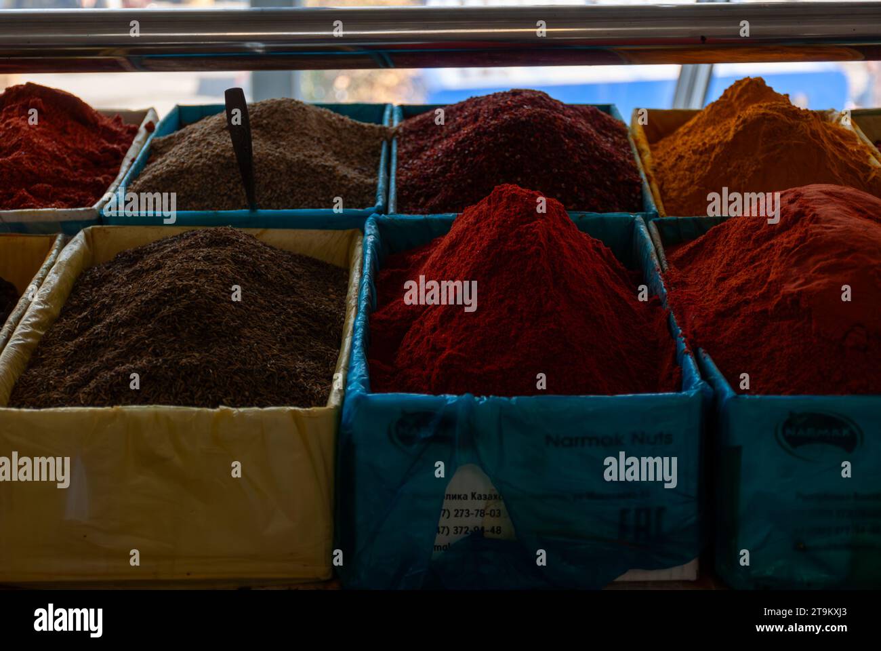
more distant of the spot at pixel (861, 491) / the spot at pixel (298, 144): the spot at pixel (298, 144)
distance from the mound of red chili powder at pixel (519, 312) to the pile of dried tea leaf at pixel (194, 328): 29.1cm
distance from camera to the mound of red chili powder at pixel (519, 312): 114.6cm
